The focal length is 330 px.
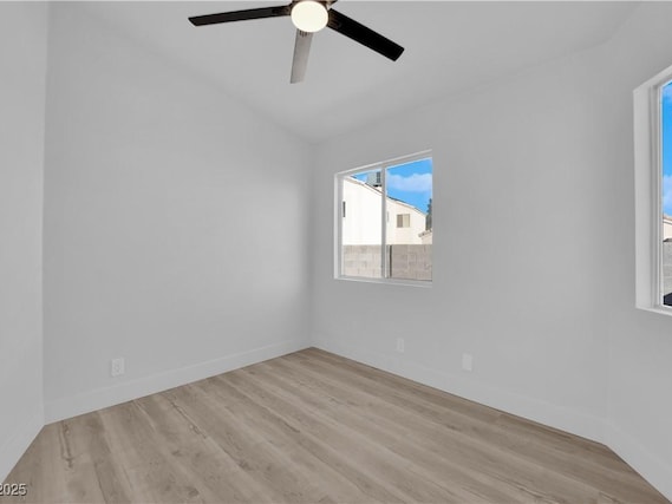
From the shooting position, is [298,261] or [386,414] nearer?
[386,414]

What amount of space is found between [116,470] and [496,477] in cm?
203

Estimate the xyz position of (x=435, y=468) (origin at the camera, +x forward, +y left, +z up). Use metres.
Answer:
(1.83, -0.55, -1.19)

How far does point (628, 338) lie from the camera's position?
189 centimetres

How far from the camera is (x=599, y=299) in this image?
2094 millimetres

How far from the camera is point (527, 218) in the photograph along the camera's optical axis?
7.82 ft

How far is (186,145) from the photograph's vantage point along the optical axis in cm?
302

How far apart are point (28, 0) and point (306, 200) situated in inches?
106

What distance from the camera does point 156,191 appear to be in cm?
285

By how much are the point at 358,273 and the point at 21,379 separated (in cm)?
281

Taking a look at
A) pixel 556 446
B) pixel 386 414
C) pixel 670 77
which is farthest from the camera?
pixel 386 414

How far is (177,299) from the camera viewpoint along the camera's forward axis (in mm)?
2981

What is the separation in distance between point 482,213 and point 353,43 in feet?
5.22

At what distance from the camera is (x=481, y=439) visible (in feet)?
6.90

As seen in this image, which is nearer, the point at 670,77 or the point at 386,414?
the point at 670,77

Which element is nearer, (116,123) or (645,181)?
(645,181)

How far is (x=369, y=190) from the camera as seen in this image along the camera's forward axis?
3701 mm

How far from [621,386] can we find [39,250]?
3.73m

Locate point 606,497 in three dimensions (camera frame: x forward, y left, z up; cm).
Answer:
(160, -130, -118)

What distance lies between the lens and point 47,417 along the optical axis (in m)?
2.29

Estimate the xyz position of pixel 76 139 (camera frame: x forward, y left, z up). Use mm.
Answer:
(2437, 1886, 815)

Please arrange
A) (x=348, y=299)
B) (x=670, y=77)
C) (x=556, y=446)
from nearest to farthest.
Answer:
(x=670, y=77)
(x=556, y=446)
(x=348, y=299)

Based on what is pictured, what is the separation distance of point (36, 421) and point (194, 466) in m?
1.17
